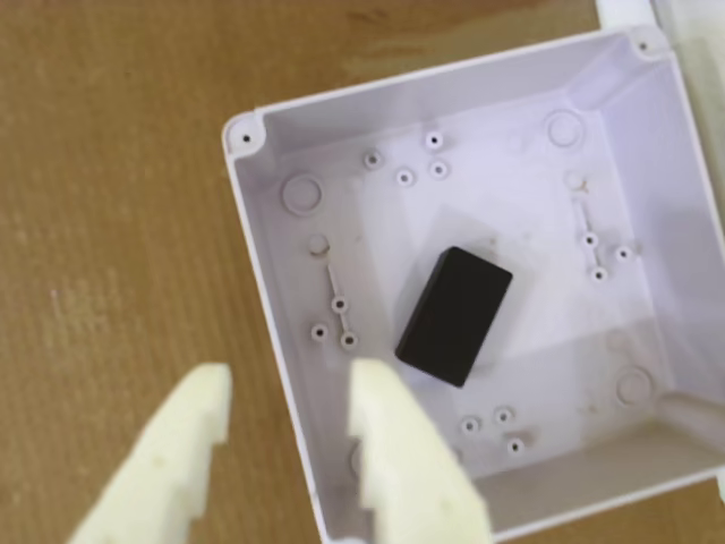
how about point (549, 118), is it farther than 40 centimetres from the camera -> Nope
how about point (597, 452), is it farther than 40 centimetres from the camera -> Nope
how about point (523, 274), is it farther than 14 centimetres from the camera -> Yep
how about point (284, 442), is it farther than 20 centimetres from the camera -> Yep
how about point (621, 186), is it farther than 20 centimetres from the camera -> Yep
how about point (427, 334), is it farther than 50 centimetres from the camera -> Nope
